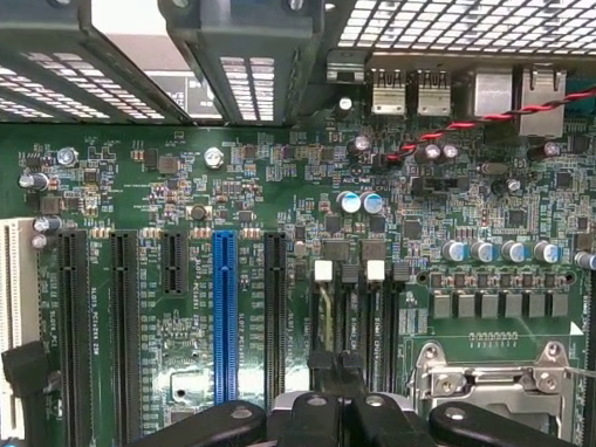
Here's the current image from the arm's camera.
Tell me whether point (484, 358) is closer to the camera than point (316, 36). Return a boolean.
false

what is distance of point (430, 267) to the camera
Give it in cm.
Maybe 19.7 cm.

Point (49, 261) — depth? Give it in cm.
Roughly 18.9 cm.

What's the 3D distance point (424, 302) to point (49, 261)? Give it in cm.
Roughly 15.7 cm.

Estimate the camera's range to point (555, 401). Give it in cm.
Its depth is about 19.8 cm.

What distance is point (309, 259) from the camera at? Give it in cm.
Approximately 19.4 cm.

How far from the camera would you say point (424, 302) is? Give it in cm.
That's 19.7 cm.

